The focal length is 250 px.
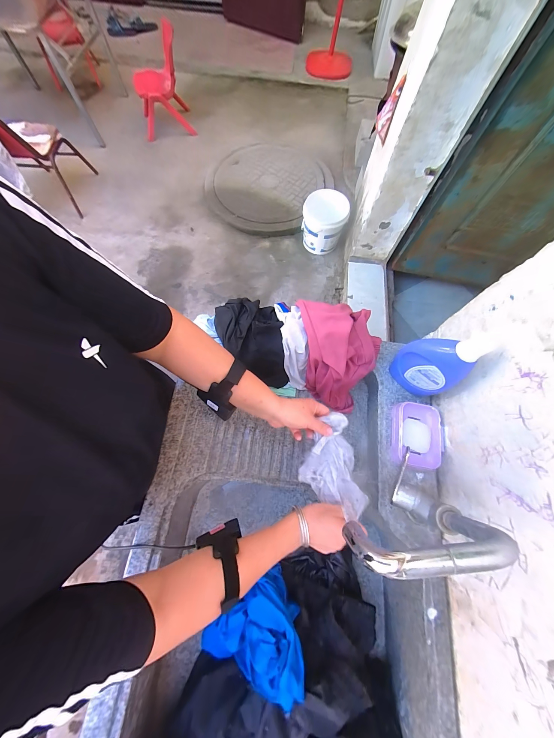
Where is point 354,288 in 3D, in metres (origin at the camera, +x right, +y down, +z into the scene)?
(0.462, -0.482, 1.516)

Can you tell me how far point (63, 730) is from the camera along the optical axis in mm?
922

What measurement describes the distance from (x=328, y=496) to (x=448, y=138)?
1.25 meters

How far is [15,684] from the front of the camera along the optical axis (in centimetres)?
18.3

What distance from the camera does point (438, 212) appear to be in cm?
112.7

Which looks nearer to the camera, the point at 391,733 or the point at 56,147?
the point at 391,733

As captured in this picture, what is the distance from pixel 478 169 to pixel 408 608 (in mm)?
1357

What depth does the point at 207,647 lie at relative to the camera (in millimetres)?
476

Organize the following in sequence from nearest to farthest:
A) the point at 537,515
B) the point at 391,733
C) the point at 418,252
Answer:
the point at 537,515 < the point at 391,733 < the point at 418,252

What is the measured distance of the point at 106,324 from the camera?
0.26 metres

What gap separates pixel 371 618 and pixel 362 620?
2.3 centimetres

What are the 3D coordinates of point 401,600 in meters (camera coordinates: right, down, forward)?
(0.238, 0.444, 0.487)

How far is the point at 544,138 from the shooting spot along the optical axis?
815 millimetres

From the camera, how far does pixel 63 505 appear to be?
0.684 feet

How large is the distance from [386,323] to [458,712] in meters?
1.31

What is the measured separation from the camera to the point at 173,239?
1.81m

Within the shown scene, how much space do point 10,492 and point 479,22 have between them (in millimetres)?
1293

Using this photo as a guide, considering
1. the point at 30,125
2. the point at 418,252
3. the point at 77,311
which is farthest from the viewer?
the point at 30,125

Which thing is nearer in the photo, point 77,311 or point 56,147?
point 77,311

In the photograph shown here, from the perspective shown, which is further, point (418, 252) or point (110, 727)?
point (418, 252)

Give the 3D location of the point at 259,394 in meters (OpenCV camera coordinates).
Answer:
(-0.028, 0.041, 0.405)

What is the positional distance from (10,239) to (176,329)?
0.19 metres

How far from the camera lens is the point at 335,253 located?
1.67m
